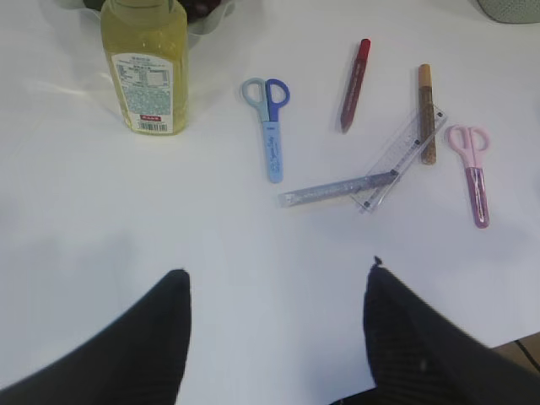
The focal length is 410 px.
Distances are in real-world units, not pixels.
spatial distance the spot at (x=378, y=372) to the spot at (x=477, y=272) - 37.1 cm
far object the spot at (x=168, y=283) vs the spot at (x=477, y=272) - the spot at (x=477, y=272)
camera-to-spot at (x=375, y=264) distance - 41.1 cm
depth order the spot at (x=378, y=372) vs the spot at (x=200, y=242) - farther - the spot at (x=200, y=242)
